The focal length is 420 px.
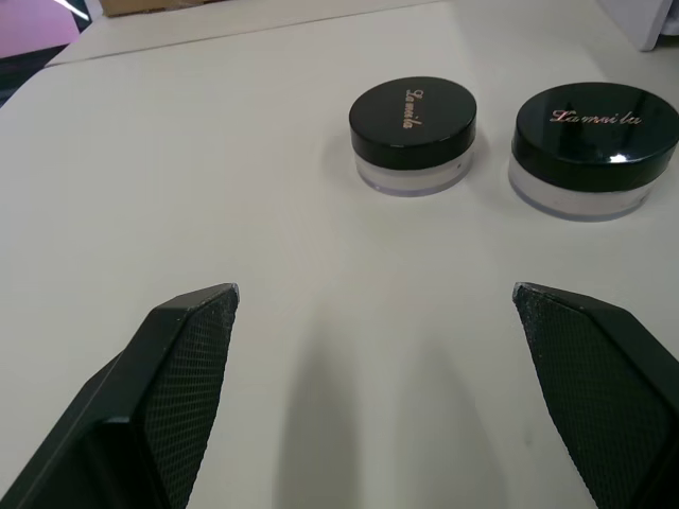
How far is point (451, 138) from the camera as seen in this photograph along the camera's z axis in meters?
0.161

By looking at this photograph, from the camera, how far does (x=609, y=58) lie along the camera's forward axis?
0.223 metres

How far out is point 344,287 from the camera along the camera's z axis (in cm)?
15.8

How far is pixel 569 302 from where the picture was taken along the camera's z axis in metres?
0.080

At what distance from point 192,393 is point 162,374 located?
1.2 centimetres

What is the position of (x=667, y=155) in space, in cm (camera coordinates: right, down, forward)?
(11.0, -3.4, 13.6)

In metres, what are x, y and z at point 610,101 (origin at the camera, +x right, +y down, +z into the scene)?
(0.103, -0.059, 0.154)

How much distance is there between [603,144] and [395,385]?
11.0 cm

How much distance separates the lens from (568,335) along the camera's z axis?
0.079m

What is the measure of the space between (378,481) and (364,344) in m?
0.042

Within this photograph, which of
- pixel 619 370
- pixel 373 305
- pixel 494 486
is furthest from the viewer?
pixel 373 305

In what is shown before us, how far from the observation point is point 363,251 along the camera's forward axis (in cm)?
16.8

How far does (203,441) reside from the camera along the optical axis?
3.00 inches

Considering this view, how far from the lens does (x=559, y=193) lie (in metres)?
0.152

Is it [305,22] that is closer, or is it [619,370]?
[619,370]

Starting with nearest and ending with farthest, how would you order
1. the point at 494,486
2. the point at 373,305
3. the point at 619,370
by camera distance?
1. the point at 619,370
2. the point at 494,486
3. the point at 373,305

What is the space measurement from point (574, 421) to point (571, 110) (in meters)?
0.126

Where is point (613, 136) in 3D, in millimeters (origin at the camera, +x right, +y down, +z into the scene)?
(97, -42, 144)

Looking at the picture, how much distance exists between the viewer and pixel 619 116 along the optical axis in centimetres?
14.9

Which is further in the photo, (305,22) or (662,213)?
(305,22)

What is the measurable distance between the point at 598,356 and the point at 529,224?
0.099 metres

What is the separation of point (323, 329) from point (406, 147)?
0.077 metres
